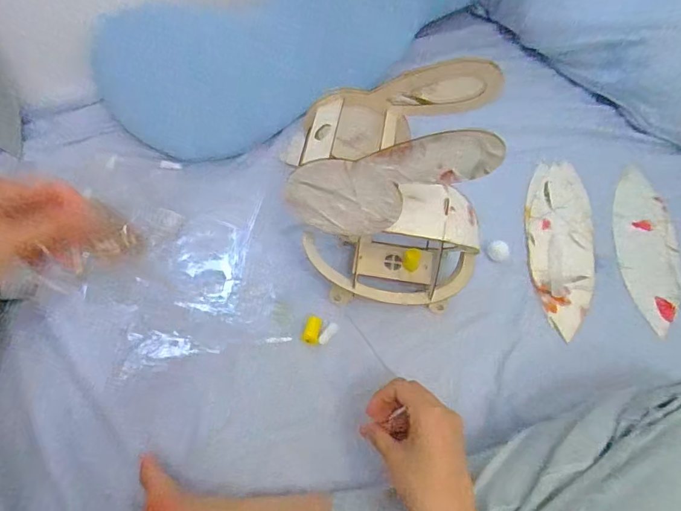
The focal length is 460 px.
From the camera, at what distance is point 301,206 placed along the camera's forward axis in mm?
446

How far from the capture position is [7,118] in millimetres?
715

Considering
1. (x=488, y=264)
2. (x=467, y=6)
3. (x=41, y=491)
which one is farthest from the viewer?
(x=467, y=6)

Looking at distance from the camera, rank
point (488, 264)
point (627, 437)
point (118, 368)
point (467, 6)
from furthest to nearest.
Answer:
1. point (467, 6)
2. point (488, 264)
3. point (118, 368)
4. point (627, 437)

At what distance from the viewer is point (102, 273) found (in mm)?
623

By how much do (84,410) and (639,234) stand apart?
2.450ft

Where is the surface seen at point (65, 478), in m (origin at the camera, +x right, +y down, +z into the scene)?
(-0.290, 0.234, 0.486)

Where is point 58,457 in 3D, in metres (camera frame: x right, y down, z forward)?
(-0.304, 0.218, 0.498)

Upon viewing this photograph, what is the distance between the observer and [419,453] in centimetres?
38.4

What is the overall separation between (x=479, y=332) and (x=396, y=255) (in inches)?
5.56

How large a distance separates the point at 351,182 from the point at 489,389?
30.3 cm

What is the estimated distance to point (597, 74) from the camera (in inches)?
30.15

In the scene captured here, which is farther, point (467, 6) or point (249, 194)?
point (467, 6)

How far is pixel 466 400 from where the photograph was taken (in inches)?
20.94

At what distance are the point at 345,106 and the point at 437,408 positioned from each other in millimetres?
293

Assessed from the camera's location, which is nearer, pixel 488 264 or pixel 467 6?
pixel 488 264

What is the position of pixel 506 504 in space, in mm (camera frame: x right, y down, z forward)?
(146, 219, 407)

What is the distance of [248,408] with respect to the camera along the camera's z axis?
52.6 cm

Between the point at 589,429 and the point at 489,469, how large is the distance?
99 mm

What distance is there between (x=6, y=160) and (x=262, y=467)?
2.060 ft

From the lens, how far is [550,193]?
68.7 centimetres

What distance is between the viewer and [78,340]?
57.6cm
